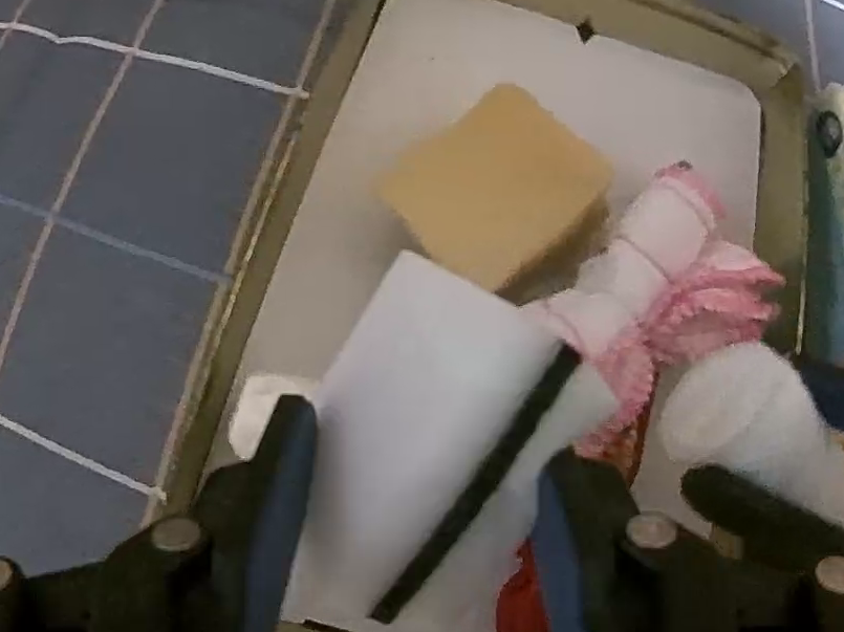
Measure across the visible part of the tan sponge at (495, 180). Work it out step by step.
True size ≈ 5.7 cm
Edge pixels: (450, 124), (556, 256)
Size in pixels = √((556 - 450)² + (256 - 124)²) = 169 px
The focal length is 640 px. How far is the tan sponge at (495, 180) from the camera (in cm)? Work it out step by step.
Depth = focal length · true size / size in pixels = 640 · 5.7 / 169 = 21.6 cm
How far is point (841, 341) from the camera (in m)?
0.217
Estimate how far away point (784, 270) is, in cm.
22.2
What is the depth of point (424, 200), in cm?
20.9
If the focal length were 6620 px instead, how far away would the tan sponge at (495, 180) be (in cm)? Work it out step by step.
Depth = focal length · true size / size in pixels = 6620 · 5.7 / 169 = 223.3 cm
